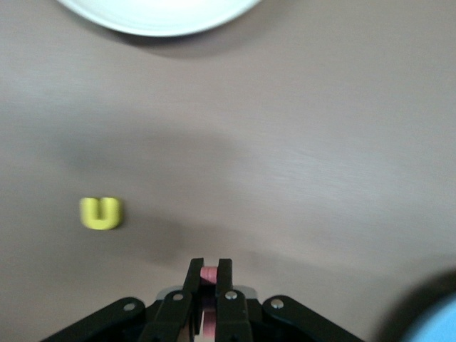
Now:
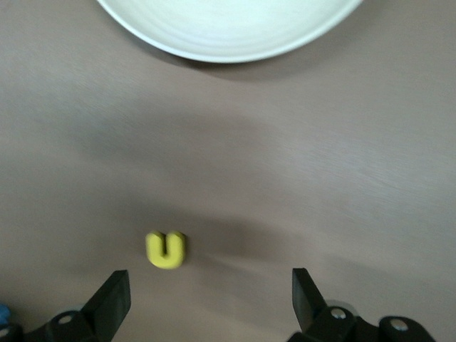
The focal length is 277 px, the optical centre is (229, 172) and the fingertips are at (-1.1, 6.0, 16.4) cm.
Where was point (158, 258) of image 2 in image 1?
[91, 220]
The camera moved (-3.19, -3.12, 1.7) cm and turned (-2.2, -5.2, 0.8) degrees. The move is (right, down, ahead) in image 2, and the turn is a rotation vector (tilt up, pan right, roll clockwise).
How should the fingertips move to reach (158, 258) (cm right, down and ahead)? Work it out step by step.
Same point in image 1: (91, 220)
Lens distortion: small
With the camera's turn undone = (91, 220) rotated by (2.2, 5.2, -0.8) degrees = (122, 209)
Disparity in y = 209 − 258 = -49 px
Pixels from centre = 209 − 172 = 37 px
Depth = (focal length × move down − pixels from centre × move ahead) ÷ disparity = (277 × (-3.12) − 37 × 1.7) ÷ (-49) = (-864.24 − 62.9) ÷ (-49) = -927.14 ÷ (-49) = 18.9 cm
Right of the camera = (x − centre x) × depth ÷ focal length = (158 − 229) × 18.9 ÷ 277 = -4.8 cm
Down from the camera = (y − centre y) × depth ÷ focal length = (258 − 172) × 18.9 ÷ 277 = 5.9 cm
From the fingertips = (right, down, depth) − fingertips = (-4.8, 5.9, 18.9) − (-1.1, 6.0, 16.4) = (-3.7, -0.1, 2.5) cm
Between the fingers? no
